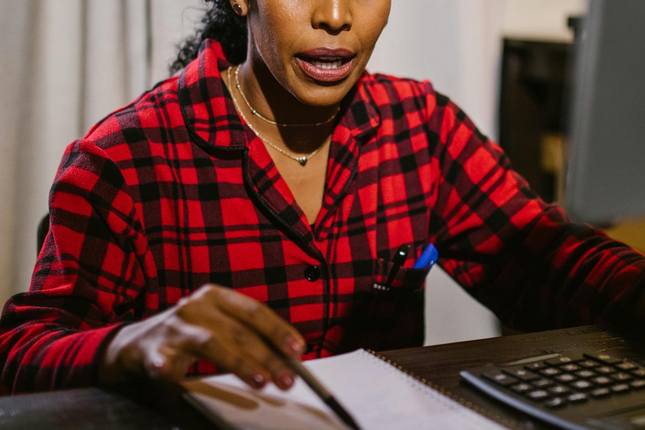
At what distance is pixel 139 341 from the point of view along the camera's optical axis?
78 centimetres

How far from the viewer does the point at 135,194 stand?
43.2 inches

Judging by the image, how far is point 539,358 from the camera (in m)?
0.82

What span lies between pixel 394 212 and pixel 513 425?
59 cm

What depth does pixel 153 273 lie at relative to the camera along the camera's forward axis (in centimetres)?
111

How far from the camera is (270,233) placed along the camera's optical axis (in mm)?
1177

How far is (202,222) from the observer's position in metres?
1.15

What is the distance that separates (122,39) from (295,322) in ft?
3.23

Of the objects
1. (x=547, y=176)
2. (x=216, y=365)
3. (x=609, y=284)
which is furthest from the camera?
(x=547, y=176)

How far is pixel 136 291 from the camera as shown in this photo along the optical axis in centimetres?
107

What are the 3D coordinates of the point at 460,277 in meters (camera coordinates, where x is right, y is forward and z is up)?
(0.20, 1.34, -0.09)

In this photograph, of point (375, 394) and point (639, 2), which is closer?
point (639, 2)

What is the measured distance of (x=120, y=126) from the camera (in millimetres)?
1120

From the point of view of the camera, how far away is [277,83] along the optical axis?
128 cm

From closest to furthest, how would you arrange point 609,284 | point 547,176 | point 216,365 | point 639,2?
1. point 639,2
2. point 216,365
3. point 609,284
4. point 547,176

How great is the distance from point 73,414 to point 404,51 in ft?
5.23

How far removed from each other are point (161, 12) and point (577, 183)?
5.02 ft

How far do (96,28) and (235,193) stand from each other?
2.80 ft

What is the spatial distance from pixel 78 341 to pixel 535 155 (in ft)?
5.68

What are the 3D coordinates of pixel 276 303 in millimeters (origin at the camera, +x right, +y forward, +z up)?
(-56, 1163, -108)

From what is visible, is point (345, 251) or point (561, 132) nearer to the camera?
point (345, 251)

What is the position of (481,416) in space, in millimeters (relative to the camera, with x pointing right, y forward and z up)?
(123, 714, -154)

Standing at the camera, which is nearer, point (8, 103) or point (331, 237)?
point (331, 237)
